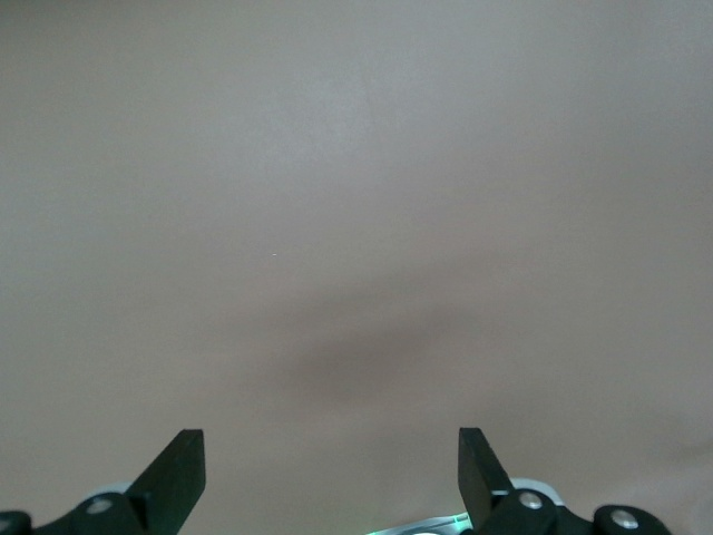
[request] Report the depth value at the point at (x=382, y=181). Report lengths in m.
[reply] approx. 0.566m
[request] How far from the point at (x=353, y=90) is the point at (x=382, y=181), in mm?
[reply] approx. 118mm
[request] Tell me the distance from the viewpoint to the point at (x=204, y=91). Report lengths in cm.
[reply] approx. 53.9cm
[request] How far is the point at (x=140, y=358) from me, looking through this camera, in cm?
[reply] approx. 60.5cm
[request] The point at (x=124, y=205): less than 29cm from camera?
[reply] no
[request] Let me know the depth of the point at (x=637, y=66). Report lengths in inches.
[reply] approx. 21.5in
